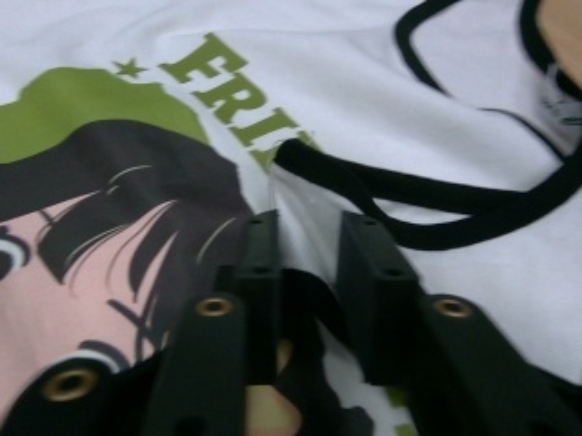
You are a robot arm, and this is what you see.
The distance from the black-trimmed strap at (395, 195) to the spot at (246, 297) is 65mm.
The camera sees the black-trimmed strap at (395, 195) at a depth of 118mm.
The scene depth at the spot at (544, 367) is 90mm.
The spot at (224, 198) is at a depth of 125mm.
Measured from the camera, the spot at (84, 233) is 113mm away.
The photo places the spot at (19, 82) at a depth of 140mm.
